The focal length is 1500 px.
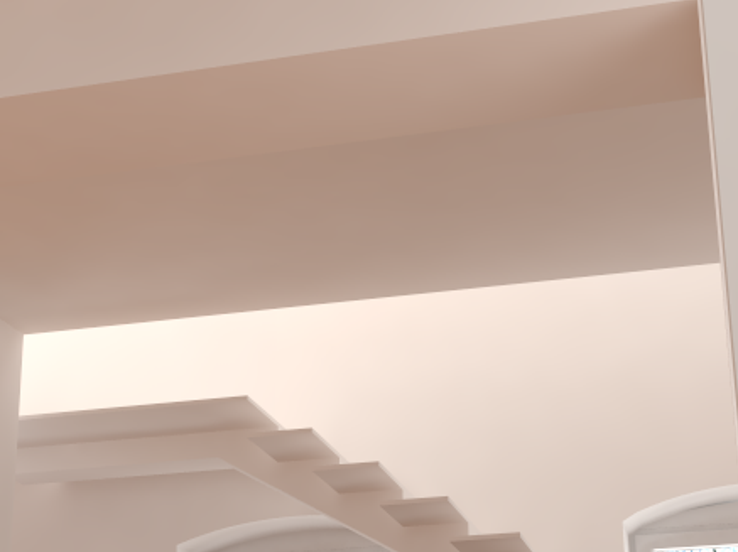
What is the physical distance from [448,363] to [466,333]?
19cm

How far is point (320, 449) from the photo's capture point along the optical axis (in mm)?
6790

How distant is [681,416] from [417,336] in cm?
141

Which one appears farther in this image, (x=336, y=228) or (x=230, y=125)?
(x=336, y=228)

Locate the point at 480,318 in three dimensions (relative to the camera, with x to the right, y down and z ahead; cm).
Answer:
(57, 22, 771)

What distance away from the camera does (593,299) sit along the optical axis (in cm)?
760

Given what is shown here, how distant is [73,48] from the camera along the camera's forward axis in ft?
13.2

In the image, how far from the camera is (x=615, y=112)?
197 inches

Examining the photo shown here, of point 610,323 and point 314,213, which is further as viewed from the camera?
point 610,323

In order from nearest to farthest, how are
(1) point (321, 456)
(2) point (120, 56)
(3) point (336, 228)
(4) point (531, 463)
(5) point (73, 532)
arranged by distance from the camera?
(2) point (120, 56)
(3) point (336, 228)
(1) point (321, 456)
(4) point (531, 463)
(5) point (73, 532)

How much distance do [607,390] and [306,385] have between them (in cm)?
157

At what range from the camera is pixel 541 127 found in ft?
16.7

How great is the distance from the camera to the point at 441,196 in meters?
5.59

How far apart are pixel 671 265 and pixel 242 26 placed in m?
2.88

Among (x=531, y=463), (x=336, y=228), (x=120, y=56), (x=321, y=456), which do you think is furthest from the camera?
(x=531, y=463)

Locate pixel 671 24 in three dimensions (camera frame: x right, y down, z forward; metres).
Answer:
(0.74, -0.61, 3.73)

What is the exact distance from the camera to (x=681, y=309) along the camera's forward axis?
24.5 feet

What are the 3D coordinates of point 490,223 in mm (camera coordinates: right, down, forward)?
(470, -200, 5822)

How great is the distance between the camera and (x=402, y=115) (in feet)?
13.6

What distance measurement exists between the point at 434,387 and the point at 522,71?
3868 mm

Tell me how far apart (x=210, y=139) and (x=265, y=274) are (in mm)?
2049

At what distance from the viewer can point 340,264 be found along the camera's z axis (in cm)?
619

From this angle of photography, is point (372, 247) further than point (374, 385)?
No
